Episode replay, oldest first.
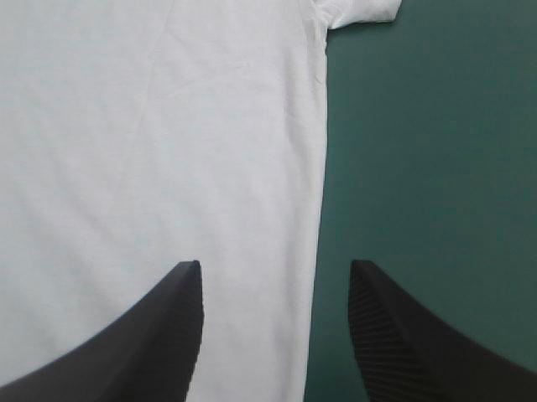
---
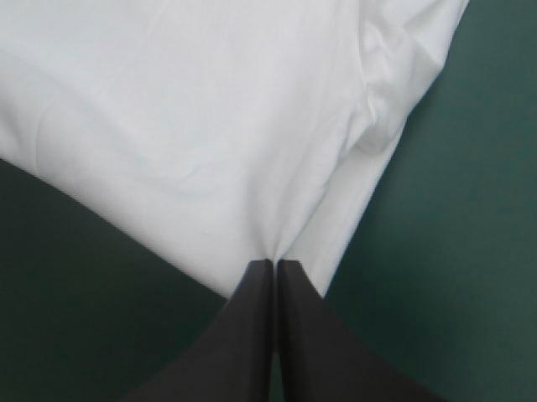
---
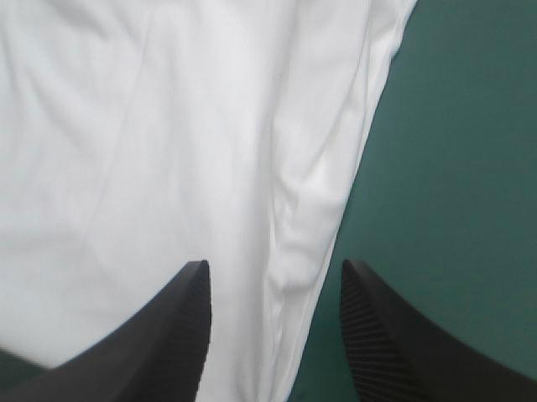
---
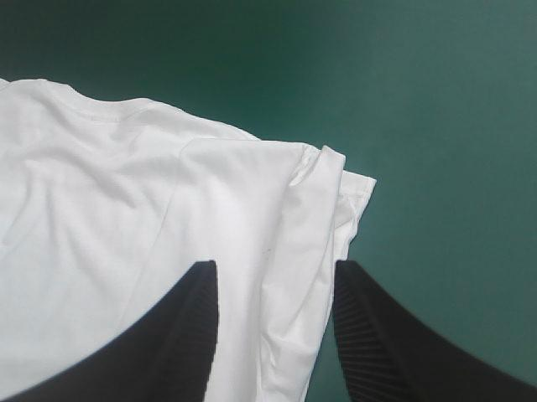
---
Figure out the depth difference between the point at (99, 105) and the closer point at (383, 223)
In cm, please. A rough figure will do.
~11 centimeters
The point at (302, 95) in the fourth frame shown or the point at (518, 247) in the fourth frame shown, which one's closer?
the point at (518, 247) in the fourth frame shown
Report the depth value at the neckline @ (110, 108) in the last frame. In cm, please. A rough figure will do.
~48 centimeters
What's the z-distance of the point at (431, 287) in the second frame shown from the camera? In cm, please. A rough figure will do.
~20 centimeters
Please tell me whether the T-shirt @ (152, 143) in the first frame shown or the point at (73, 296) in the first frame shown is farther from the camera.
the T-shirt @ (152, 143) in the first frame shown
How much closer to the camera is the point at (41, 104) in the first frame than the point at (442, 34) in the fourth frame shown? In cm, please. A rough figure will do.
12 centimeters
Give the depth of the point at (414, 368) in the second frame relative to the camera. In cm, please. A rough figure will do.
~20 centimeters
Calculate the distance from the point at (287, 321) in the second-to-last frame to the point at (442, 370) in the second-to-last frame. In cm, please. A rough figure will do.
~19 centimeters
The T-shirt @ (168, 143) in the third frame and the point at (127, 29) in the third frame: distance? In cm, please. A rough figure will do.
~10 centimeters
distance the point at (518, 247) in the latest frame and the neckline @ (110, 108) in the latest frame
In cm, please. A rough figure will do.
~43 centimeters
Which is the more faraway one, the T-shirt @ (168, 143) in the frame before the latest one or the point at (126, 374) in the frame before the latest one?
the T-shirt @ (168, 143) in the frame before the latest one
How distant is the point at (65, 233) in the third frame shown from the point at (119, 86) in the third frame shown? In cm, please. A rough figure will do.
~11 centimeters
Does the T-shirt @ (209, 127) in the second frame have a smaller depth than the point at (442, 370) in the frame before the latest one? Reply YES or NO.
NO
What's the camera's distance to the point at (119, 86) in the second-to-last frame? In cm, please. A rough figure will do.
~31 centimeters
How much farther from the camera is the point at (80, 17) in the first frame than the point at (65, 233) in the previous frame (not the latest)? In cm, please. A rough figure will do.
12 centimeters
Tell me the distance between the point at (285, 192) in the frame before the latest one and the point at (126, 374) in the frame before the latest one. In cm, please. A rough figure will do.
~18 centimeters
